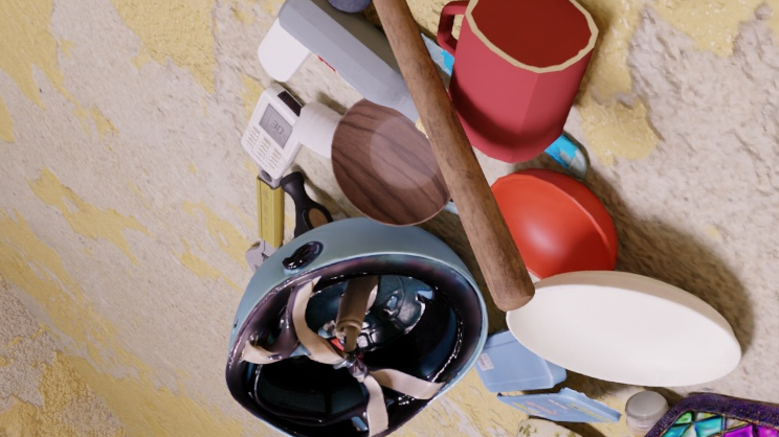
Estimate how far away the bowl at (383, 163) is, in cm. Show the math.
Edges: (390, 108), (390, 224)
True span parallel to the image plane: about 10.3 cm
Span in the image = 224 - 108 = 116 px
Focal length: about 960 px
Distance from the camera = focal length * true span / span in the image = 960 * 10.3 / 116 = 85.2 cm
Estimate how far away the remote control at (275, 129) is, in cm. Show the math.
Edges: (297, 101), (261, 178)
True span parallel to the image plane: about 9.1 cm
Span in the image = sqrt((297 - 261)^2 + (178 - 101)^2) = 85 px
Distance from the camera = focal length * true span / span in the image = 960 * 9.1 / 85 = 102.8 cm
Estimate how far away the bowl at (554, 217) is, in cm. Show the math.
Edges: (493, 183), (613, 269)
True span parallel to the image plane: about 12.0 cm
Span in the image = sqrt((613 - 493)^2 + (269 - 183)^2) = 148 px
Distance from the camera = focal length * true span / span in the image = 960 * 12.0 / 148 = 77.8 cm
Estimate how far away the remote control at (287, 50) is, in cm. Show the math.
Edges: (265, 34), (299, 68)
True span parallel to the image plane: about 4.5 cm
Span in the image = sqrt((299 - 265)^2 + (68 - 34)^2) = 48 px
Distance from the camera = focal length * true span / span in the image = 960 * 4.5 / 48 = 90.0 cm
